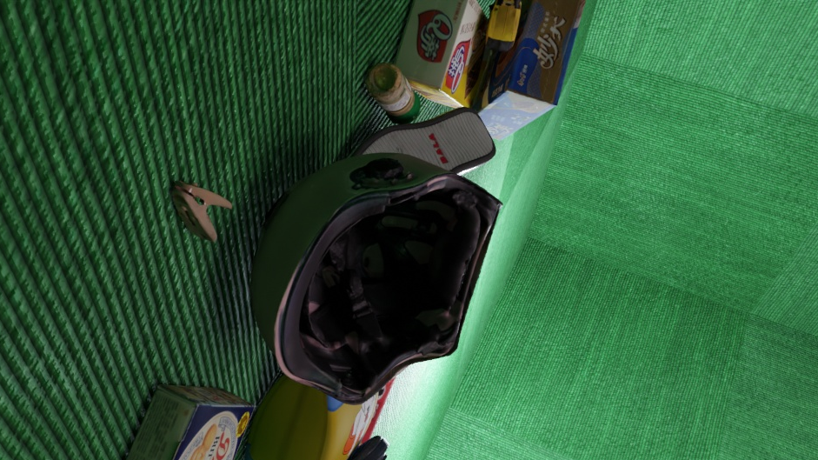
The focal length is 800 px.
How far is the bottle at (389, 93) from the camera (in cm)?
86.7
